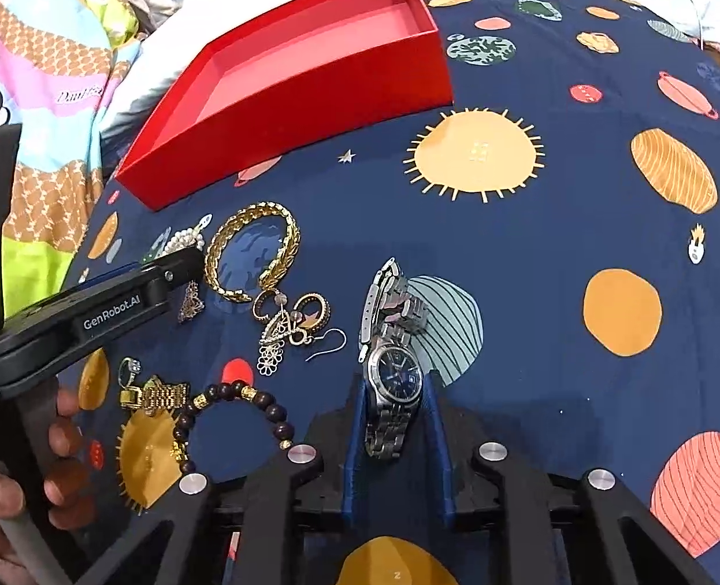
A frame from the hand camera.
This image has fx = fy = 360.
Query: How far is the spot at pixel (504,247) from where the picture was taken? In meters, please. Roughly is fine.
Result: Roughly 0.14 meters from the viewpoint.
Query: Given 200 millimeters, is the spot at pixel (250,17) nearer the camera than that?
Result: No
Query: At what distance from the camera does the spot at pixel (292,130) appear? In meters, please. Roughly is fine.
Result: 0.20 meters, roughly.
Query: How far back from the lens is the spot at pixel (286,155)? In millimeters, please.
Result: I'd estimate 213 millimeters.
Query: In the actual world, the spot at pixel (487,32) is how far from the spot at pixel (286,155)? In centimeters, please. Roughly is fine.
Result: 19 centimeters or so.
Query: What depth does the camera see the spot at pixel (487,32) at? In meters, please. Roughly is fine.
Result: Depth: 0.22 meters.
